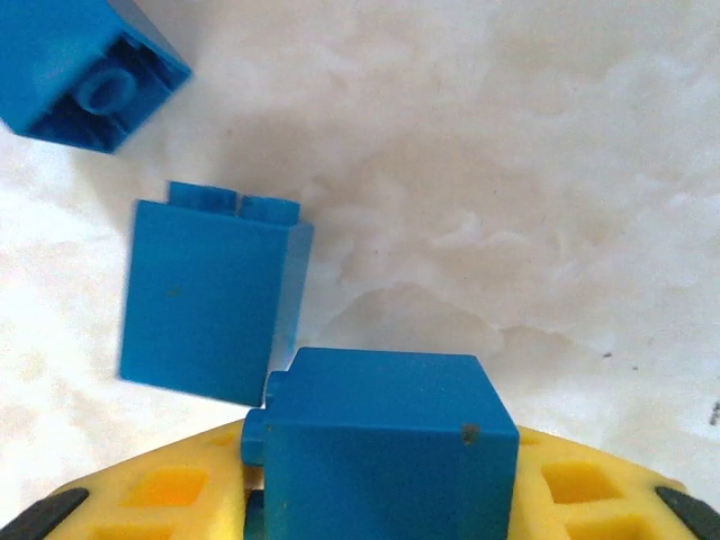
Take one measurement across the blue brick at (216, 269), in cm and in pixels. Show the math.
Physical span: about 4.6 cm
Edges: (194, 394), (230, 190)
Span in the image = sqrt((230 - 194)^2 + (394 - 190)^2) = 207 px
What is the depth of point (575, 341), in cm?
11.7
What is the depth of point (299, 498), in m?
0.070
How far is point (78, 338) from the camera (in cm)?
12.6
